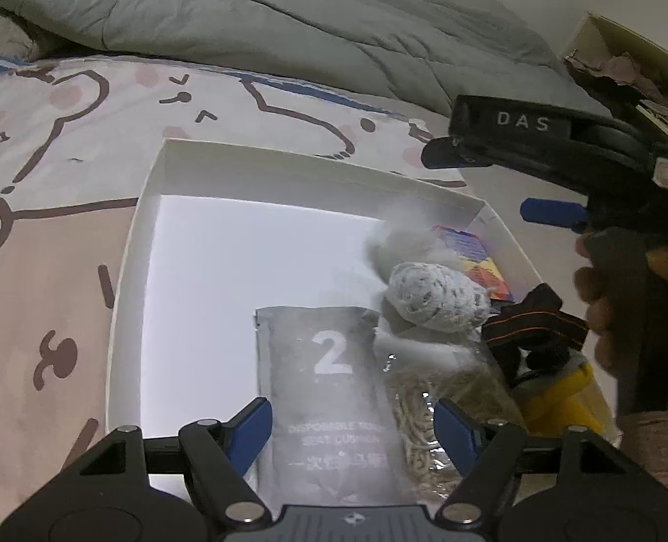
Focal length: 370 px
Tell me the distance from the viewpoint to the open white box at [133, 266].
(A) 7.9 centimeters (B) 3.6 centimeters (C) 1.6 centimeters (D) 17.3 centimeters
=> D
Tell me the distance from the viewpoint to point [297, 487].
(A) 14.1 centimeters (B) 6.8 centimeters (C) 29.4 centimeters
=> A
Tell me the distance from the viewpoint to point [622, 134].
(A) 10.1 centimeters (B) 6.3 centimeters
=> A
